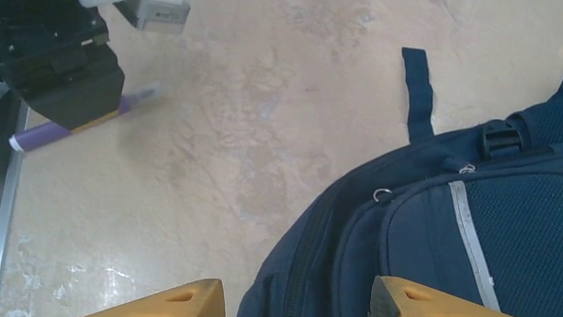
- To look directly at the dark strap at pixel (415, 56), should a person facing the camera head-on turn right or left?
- Left
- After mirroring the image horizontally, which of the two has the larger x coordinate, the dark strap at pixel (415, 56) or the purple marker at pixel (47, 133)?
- The purple marker
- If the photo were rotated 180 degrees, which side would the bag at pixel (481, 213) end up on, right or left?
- Left
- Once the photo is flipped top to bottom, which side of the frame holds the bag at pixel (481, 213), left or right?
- Right
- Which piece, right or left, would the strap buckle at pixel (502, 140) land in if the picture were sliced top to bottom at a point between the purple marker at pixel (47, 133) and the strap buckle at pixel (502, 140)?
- Right
